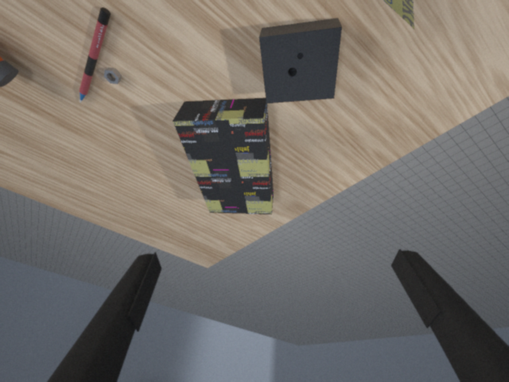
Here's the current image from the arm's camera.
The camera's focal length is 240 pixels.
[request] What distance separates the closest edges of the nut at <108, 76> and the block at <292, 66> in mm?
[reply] 179 millimetres
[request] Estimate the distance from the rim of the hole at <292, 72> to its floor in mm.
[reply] 13 millimetres
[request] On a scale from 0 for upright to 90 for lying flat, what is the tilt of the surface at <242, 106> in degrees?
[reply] 0 deg
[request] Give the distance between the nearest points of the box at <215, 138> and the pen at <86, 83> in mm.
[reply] 102 millimetres
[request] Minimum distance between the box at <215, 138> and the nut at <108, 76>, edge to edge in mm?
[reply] 79 millimetres
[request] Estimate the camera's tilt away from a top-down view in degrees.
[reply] 49 deg
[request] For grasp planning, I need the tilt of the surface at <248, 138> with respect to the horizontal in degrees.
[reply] 0 deg
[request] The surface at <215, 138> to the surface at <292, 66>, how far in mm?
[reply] 119 millimetres
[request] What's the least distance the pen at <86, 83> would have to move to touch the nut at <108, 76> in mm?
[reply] 11 millimetres
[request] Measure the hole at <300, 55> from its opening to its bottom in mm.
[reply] 4 millimetres
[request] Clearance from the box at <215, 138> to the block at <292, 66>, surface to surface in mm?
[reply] 7 millimetres
